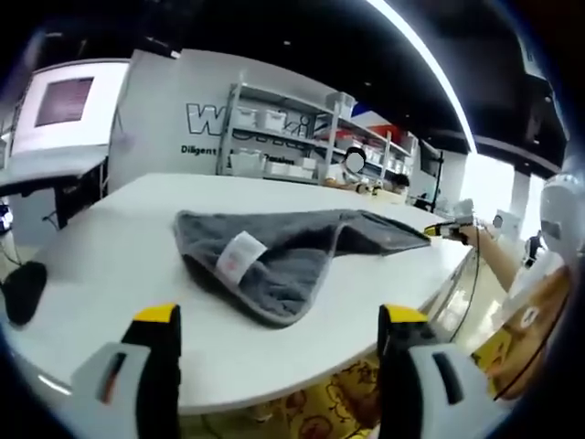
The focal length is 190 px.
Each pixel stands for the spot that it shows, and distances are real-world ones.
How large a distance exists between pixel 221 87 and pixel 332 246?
2.930 m

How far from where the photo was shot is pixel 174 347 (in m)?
0.068

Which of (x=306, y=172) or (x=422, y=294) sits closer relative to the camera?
(x=422, y=294)

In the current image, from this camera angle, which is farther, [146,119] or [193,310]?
[146,119]

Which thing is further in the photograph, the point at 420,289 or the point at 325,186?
the point at 325,186

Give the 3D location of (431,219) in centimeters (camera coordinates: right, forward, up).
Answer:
(105.7, 112.1, 0.5)

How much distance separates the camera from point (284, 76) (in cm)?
257.7

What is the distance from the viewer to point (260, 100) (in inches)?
96.63

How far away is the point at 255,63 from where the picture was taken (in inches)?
89.23

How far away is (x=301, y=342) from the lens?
0.478 feet

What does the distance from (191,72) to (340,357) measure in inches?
124.39

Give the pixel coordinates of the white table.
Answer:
(110,265)

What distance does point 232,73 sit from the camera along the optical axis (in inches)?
86.03

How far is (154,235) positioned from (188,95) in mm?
2738

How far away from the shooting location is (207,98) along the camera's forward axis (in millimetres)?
2170

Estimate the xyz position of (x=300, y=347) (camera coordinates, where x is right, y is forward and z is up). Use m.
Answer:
(0.011, 0.140, -0.110)

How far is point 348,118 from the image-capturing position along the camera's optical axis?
2.765 meters

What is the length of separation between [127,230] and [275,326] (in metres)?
0.309

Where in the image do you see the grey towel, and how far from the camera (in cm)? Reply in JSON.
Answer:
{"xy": [274, 256], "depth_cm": 27.1}
